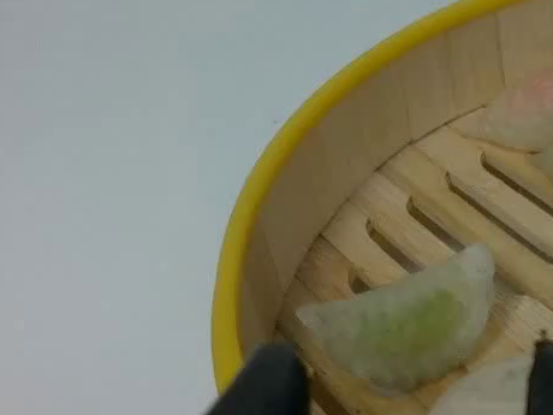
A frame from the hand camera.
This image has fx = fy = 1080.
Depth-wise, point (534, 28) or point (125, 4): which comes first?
Of point (534, 28) and point (125, 4), the camera is closer to point (534, 28).

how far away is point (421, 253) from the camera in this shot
The camera sees point (421, 253) at a depth of 313 mm.

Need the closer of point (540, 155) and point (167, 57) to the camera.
Between point (540, 155) and point (167, 57), the one that comes first in depth is point (540, 155).

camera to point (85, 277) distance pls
Point (85, 277) appears at a camera distance of 360 mm.

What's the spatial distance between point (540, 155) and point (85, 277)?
The vector from point (540, 155) to point (85, 277) has a length of 150 mm.

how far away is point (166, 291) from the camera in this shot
The estimated depth of point (166, 291) from the camera is 347 mm.

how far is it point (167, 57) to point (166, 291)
The distance of point (167, 57) from point (166, 291) is about 128 mm.

